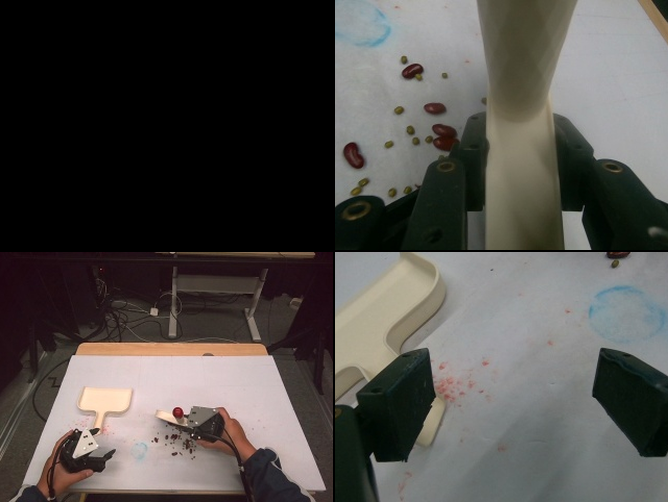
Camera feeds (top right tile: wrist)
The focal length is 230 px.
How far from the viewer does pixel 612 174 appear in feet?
0.224

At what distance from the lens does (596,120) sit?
0.213 meters

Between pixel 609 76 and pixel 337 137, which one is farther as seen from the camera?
pixel 609 76

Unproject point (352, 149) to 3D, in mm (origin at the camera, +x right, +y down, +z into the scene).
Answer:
(-85, 14, 126)

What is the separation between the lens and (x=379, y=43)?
0.535ft

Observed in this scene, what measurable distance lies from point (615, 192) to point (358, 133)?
0.451ft

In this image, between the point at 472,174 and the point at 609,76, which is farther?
the point at 609,76

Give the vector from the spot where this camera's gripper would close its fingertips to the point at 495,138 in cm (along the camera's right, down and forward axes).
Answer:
(-0.9, -0.1, -2.2)

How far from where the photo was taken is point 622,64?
268 mm

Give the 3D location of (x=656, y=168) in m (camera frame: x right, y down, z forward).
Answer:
(0.147, 0.041, 0.217)

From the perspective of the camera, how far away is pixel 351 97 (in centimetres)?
14.0

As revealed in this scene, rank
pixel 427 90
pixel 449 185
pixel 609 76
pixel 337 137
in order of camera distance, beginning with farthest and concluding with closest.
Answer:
pixel 609 76
pixel 427 90
pixel 337 137
pixel 449 185

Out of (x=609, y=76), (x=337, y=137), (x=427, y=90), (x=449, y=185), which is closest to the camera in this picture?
(x=449, y=185)

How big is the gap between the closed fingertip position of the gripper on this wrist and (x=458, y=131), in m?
0.058

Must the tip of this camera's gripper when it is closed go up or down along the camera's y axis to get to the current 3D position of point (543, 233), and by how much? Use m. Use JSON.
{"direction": "down", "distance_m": 0.028}

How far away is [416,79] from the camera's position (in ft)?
0.531

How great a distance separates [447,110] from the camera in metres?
0.161

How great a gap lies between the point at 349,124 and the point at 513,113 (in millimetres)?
104

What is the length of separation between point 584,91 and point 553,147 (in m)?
0.155

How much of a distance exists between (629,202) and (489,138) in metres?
0.052

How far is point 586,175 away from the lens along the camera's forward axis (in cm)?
7.5

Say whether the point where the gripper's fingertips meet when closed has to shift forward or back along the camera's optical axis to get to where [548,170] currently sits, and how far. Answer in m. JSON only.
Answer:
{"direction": "back", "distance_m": 0.030}

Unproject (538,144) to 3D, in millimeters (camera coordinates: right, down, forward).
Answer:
(14, 8, 89)

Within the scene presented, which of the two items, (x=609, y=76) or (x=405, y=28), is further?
(x=609, y=76)

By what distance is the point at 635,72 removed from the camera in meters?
0.271

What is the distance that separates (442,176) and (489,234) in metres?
0.025

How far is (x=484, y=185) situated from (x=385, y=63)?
127 mm
